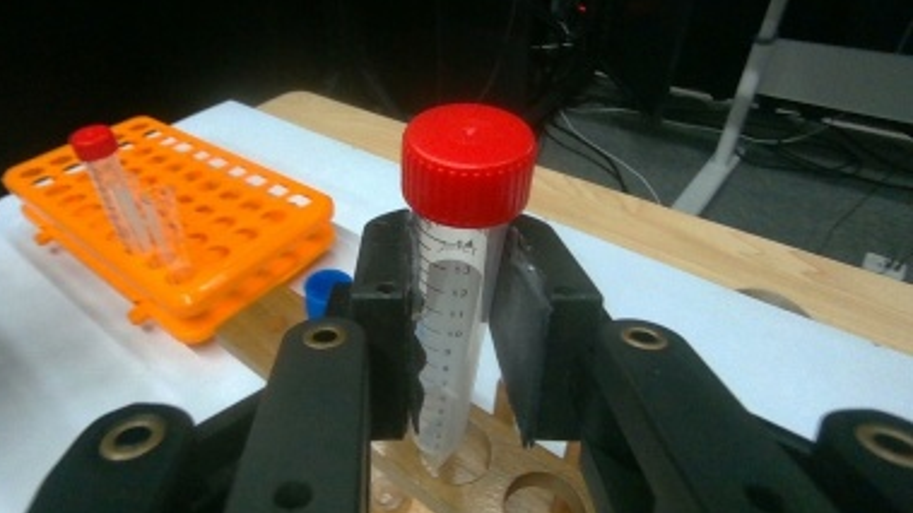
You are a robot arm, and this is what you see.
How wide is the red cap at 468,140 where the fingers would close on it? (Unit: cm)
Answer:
Roughly 1.7 centimeters.
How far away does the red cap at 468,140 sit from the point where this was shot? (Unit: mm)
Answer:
Roughly 70 millimeters.
